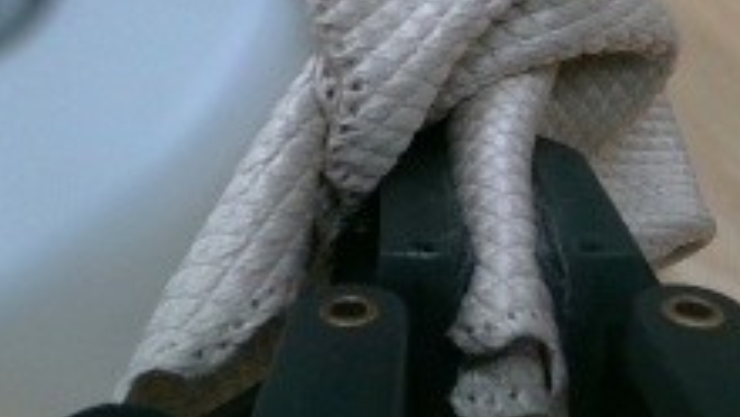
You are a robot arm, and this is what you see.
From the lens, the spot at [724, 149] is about 18.1cm away.
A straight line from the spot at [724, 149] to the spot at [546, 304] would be 12.8cm long.
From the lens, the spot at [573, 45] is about 9.1cm away.
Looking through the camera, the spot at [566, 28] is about 9.0cm away.
